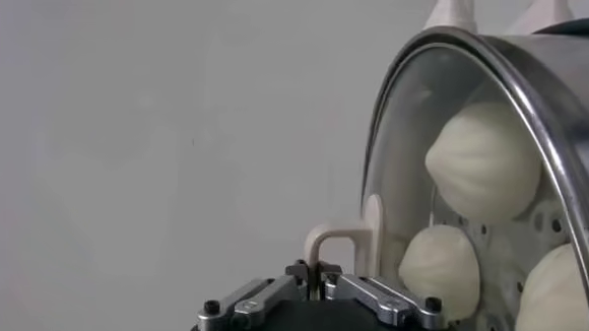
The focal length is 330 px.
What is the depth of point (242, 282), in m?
0.531
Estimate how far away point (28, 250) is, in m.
0.531
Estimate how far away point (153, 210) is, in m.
0.531
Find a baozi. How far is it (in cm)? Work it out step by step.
Position in the image: (481, 161)
Endpoints: (454, 117), (517, 214)
Apparent span = sqrt((517 - 454)^2 + (214 - 117)^2) = 116 px
Actual span: about 7.0 cm
Depth = focal length * actual span / apparent span = 330 * 7.0 / 116 = 19.9 cm
